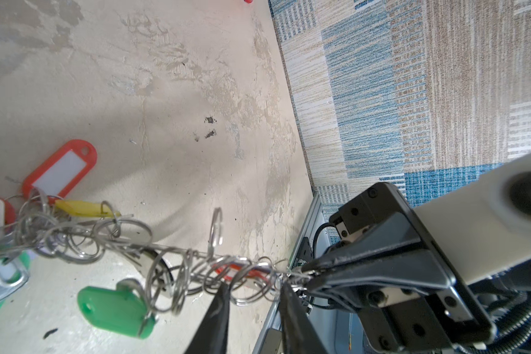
What distance lies between the red tag near 61,167 and the tips of the gripper? A rough figure will do.
about 0.15 m

